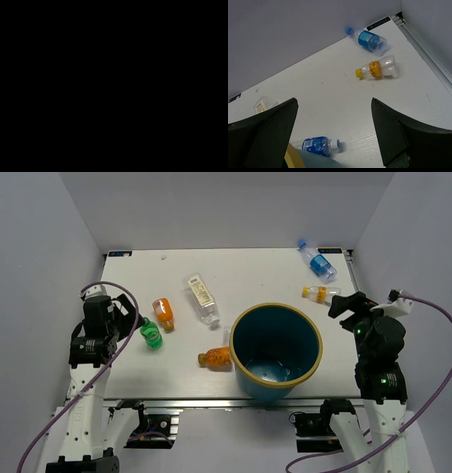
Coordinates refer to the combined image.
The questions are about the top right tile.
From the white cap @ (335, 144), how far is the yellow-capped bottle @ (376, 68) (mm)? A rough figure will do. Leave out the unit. 276
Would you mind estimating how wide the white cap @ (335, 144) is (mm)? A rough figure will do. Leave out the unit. 30
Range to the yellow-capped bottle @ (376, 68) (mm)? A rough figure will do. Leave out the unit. 460
